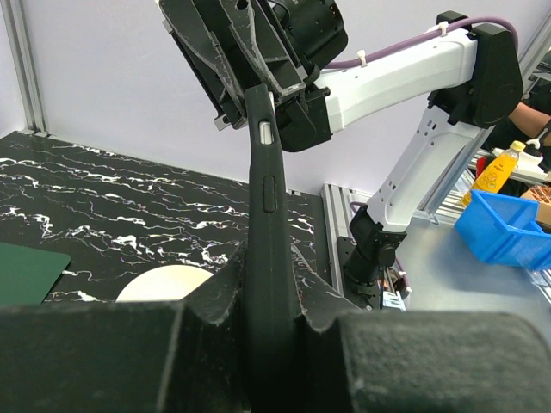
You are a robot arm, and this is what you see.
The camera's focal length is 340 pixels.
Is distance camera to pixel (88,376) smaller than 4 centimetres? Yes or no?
yes

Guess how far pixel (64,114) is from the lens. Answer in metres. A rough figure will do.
roughly 0.80 metres

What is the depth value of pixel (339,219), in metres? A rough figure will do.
roughly 0.78 metres

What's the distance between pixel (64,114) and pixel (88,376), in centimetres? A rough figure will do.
roughly 95 centimetres

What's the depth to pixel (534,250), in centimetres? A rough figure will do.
roughly 77 centimetres

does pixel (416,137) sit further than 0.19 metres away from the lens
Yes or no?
yes

